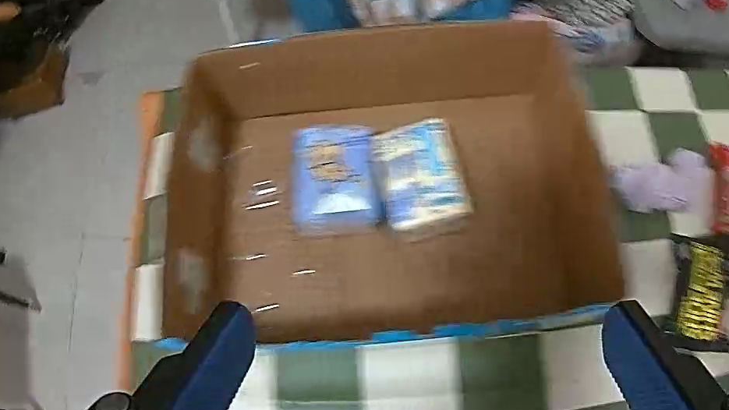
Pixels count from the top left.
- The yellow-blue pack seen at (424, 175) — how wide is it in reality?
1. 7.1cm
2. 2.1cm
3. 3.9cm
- 1
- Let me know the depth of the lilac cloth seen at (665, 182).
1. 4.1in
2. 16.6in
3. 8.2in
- 2
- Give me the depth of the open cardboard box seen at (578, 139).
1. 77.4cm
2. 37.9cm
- 2
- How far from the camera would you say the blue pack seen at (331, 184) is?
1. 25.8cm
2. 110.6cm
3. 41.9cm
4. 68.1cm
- 3
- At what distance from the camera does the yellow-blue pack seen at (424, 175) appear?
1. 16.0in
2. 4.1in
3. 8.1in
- 1
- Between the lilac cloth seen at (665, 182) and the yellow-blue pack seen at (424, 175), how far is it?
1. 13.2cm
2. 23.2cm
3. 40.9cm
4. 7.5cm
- 2
